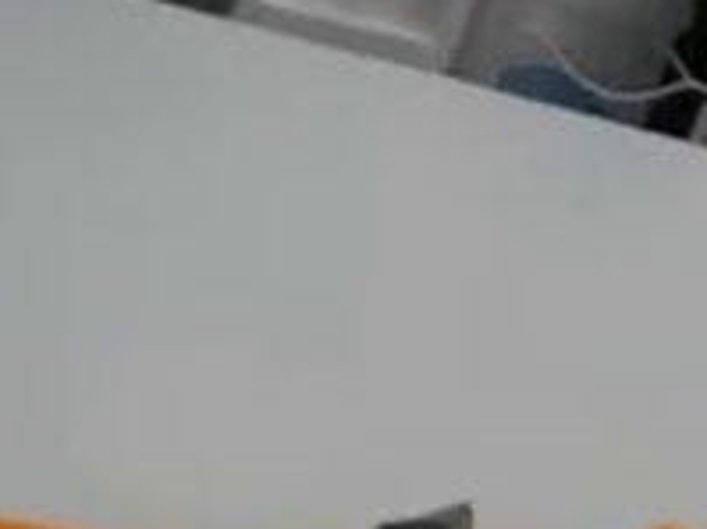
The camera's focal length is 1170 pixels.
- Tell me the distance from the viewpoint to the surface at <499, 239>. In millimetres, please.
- The depth is 494 millimetres.
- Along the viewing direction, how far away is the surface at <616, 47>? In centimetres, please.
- 200.1 centimetres from the camera.
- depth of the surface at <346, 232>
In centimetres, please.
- Looks like 46.5 centimetres.
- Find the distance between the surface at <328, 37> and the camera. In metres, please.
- The camera is 1.585 metres from the surface at <328, 37>.
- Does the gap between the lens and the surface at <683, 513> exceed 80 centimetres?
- no
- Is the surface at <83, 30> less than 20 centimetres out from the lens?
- no
